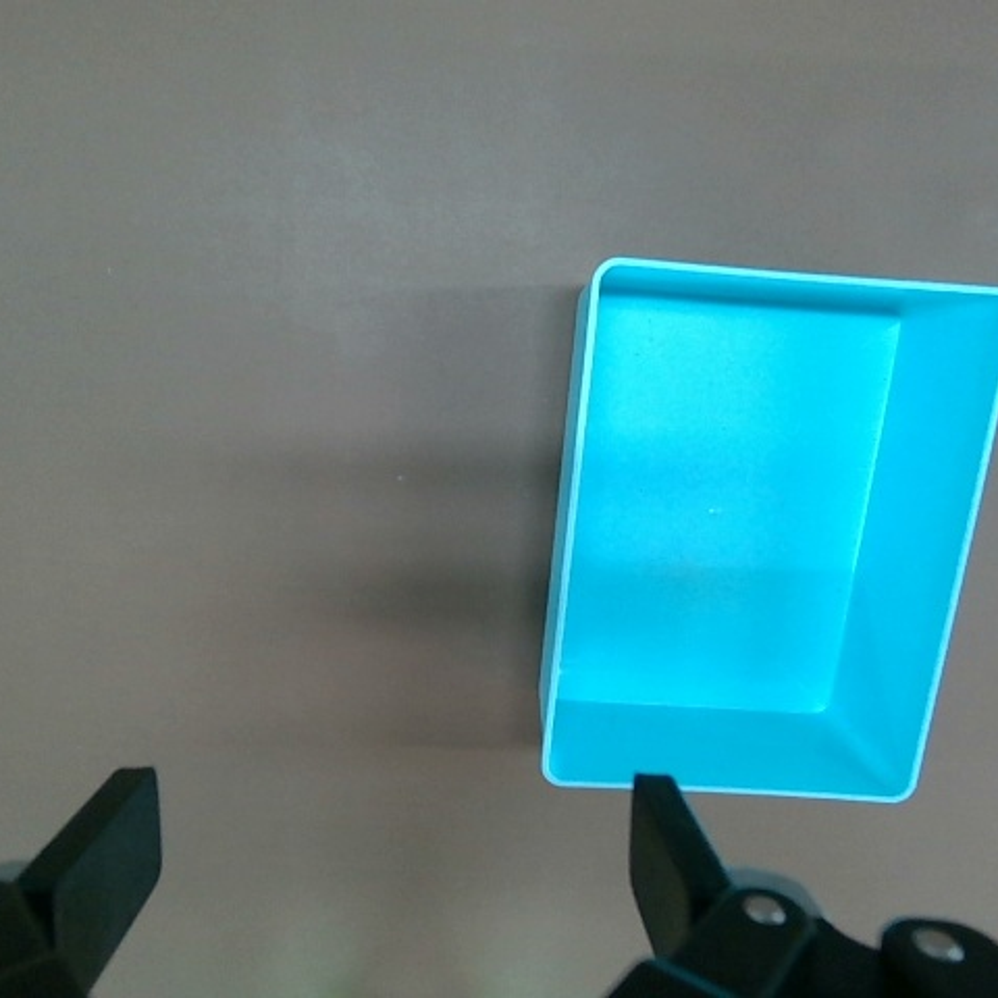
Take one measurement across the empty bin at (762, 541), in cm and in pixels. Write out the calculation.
Real size ~ 24.3 cm
Edge pixels: (557, 518), (967, 553)
Apparent size = sqrt((967 - 557)**2 + (553 - 518)**2) = 411 px
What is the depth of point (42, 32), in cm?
49.6
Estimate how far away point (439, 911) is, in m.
0.64
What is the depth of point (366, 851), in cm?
62.4
